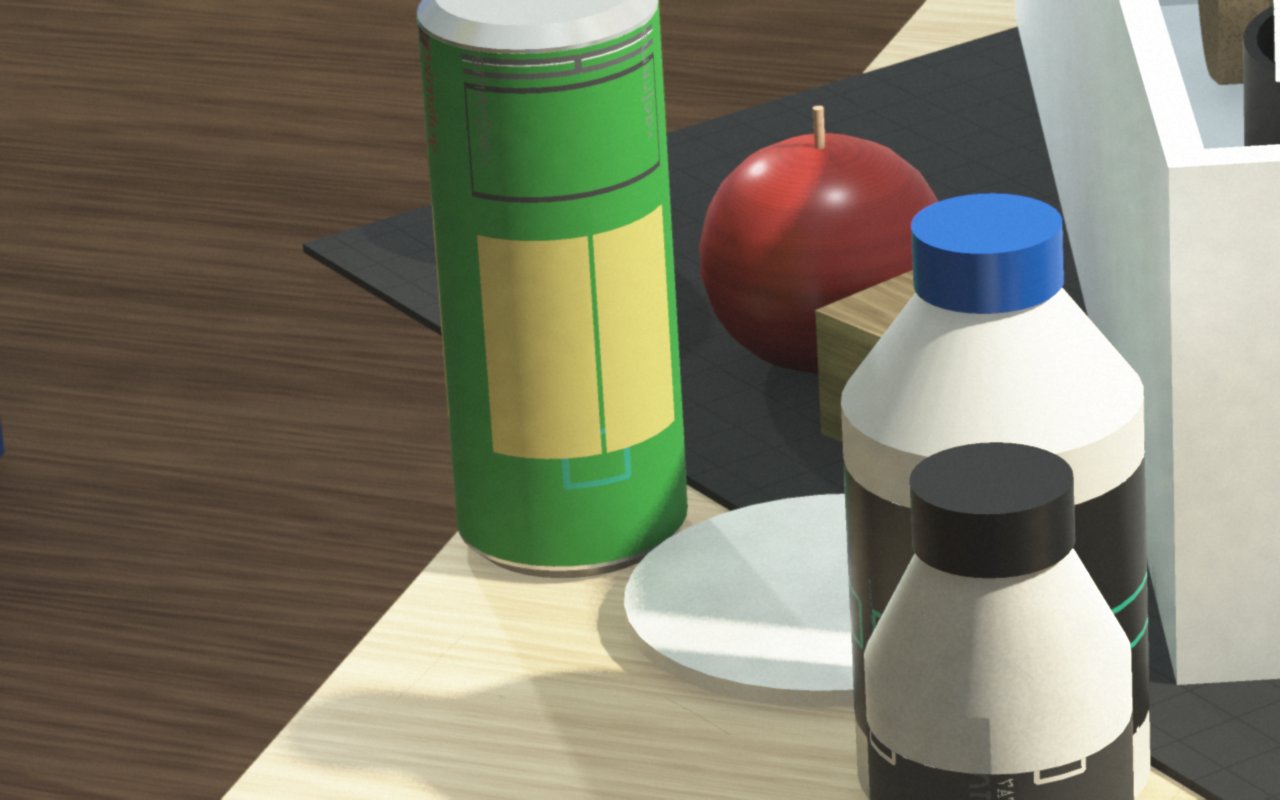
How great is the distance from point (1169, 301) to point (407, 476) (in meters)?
1.802

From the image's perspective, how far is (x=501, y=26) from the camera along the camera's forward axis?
1166 mm

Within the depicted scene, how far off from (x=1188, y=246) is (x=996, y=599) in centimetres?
15.6

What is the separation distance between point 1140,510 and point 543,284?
6.43 inches

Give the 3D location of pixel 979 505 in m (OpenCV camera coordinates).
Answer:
(0.061, 0.019, 0.977)

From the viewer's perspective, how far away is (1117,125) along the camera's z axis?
1.216 meters

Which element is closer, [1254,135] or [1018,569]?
[1018,569]

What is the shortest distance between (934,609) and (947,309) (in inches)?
3.99

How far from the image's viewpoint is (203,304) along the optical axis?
10.264 feet

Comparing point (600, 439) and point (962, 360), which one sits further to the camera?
point (600, 439)

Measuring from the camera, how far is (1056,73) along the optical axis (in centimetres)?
138.2

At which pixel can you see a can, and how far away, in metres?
(555,279), 1.186 metres

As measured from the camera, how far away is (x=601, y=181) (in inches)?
46.45

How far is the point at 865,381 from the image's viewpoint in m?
1.084

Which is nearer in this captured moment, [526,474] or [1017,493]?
[1017,493]

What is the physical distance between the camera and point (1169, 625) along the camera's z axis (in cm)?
116.4

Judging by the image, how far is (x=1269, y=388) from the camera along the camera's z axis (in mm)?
1126

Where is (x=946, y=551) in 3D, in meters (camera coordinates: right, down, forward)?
(0.056, 0.027, 0.980)
